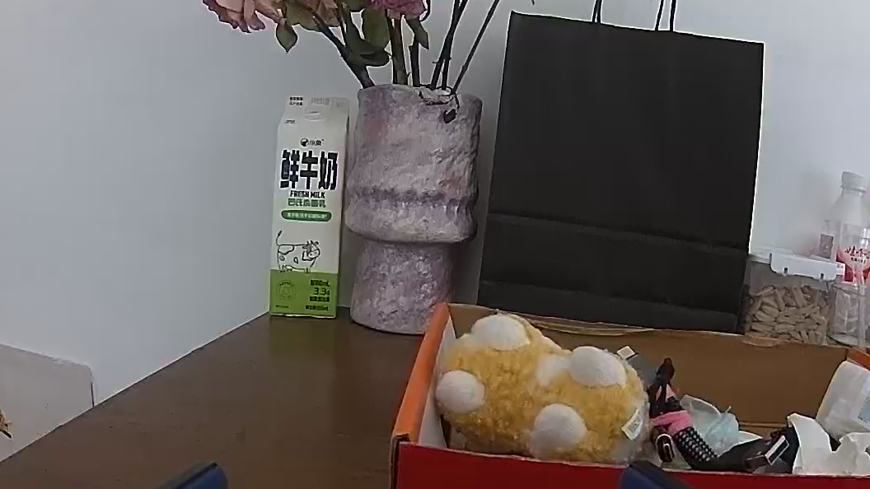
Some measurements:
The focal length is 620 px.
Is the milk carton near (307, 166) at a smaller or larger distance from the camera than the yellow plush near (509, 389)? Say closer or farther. farther
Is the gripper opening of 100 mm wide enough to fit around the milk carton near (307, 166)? yes
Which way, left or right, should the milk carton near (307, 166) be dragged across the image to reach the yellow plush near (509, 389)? right
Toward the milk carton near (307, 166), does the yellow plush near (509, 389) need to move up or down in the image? up
